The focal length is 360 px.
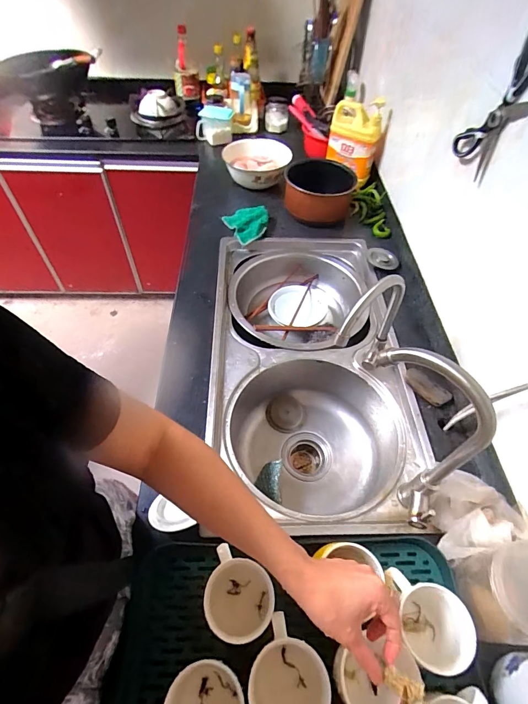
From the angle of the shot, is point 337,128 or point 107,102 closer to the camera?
point 337,128

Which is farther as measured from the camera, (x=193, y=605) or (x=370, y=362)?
(x=370, y=362)

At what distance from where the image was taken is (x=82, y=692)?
0.385m

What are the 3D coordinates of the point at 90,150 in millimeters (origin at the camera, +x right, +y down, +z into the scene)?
(-598, -693, 1238)

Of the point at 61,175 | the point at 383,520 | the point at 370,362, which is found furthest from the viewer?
the point at 61,175

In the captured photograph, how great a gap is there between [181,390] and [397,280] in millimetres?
455

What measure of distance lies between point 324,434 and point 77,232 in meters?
1.324

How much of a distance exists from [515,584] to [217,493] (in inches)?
14.43

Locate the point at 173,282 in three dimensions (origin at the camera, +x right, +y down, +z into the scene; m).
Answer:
(-0.434, -0.336, 1.735)

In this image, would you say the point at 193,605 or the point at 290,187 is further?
the point at 290,187

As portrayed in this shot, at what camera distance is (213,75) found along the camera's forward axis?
1.374 metres

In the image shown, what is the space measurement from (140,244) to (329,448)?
1.279m

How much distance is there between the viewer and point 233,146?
1.203m

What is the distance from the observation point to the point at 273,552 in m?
0.345

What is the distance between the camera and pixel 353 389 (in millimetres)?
794

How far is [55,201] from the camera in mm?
1375

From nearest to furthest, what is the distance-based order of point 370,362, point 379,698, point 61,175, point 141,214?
point 379,698 < point 370,362 < point 61,175 < point 141,214

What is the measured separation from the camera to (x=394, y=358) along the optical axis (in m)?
0.444

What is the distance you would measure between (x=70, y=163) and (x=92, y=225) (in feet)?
0.821

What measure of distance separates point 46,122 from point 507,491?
71.08 inches

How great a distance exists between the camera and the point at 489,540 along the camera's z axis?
0.504 metres

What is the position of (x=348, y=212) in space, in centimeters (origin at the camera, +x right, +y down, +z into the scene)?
(25.0, -41.6, 107.3)

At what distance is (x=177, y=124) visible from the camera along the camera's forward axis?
1.402 meters
